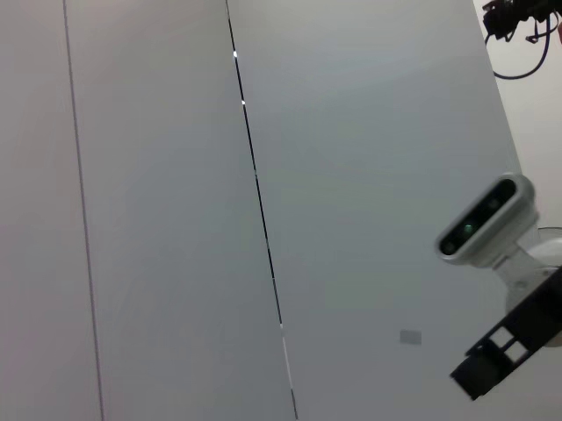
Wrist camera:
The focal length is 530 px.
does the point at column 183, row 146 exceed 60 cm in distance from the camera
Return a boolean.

True

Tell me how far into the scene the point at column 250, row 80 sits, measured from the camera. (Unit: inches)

That's 37.6 in.

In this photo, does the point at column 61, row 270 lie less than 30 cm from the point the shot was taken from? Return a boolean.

False

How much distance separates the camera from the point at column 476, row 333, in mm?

Somewhere near 752 mm.

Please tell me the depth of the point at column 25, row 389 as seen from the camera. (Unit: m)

Somewhere near 0.441 m.

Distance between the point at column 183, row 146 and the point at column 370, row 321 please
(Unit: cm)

I get 38.2 cm.

